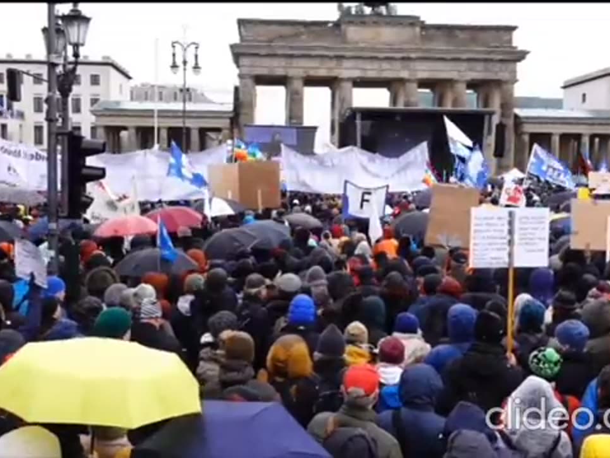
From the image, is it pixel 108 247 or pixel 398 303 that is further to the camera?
pixel 108 247

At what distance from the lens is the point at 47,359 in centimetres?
421

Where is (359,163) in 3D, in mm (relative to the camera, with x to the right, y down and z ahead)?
(1115, -1322, 20439)

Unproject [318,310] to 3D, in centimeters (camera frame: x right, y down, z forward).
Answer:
(10, 62, 763)

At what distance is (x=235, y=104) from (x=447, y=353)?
63941 mm

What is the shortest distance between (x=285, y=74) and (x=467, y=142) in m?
49.6

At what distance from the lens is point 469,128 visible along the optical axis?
5342 cm

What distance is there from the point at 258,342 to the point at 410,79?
206ft

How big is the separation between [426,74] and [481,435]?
215 ft

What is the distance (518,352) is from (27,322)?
3.41 m

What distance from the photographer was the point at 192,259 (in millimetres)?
10194

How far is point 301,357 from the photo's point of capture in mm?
5766

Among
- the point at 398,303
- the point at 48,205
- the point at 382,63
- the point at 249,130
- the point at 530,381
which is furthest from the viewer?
the point at 382,63

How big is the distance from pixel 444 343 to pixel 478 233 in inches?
40.7

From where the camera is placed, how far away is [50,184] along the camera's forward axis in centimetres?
1136

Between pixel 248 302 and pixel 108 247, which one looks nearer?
pixel 248 302

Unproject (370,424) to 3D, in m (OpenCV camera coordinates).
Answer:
(0.32, 0.94, 4.82)

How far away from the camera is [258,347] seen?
7121 mm

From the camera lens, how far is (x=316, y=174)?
66.3 ft

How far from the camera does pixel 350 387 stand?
4.99m

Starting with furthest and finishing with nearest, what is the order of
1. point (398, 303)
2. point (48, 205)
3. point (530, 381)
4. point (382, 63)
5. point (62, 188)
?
point (382, 63), point (48, 205), point (62, 188), point (398, 303), point (530, 381)

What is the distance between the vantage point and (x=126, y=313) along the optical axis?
587cm

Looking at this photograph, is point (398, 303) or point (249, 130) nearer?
point (398, 303)
